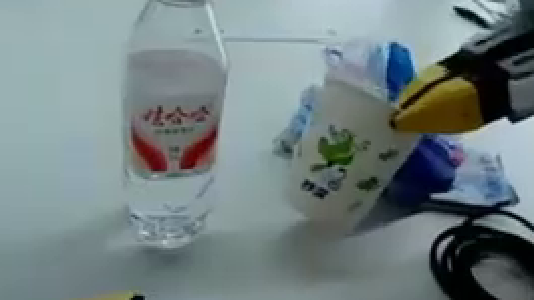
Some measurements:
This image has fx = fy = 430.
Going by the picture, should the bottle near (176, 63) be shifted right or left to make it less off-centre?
right
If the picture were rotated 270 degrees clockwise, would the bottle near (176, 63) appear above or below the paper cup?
below
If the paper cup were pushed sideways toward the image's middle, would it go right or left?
left
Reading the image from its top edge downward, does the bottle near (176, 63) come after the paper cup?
no
